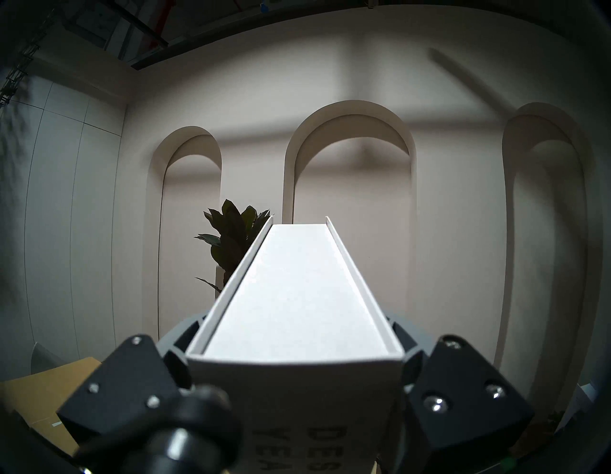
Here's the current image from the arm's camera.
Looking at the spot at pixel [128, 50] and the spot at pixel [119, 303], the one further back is the spot at pixel [128, 50].
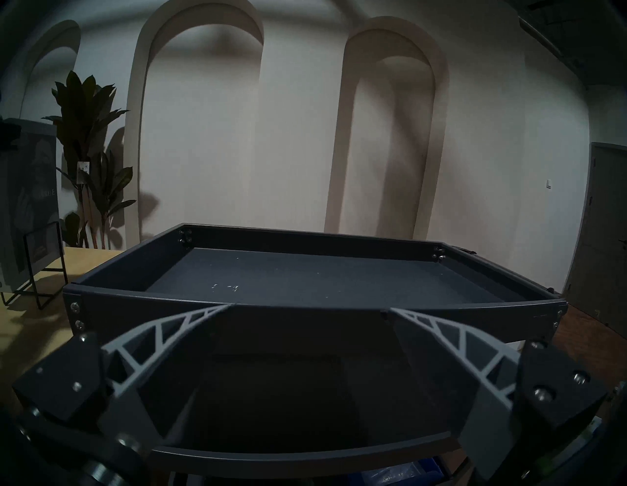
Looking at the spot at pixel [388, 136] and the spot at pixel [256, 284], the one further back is the spot at pixel [388, 136].
